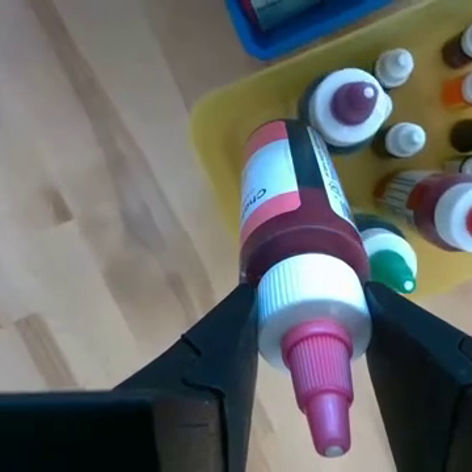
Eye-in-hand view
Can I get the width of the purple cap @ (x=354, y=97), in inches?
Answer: 0.6 inches
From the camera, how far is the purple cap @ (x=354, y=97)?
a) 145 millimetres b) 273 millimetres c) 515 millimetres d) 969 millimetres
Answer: a
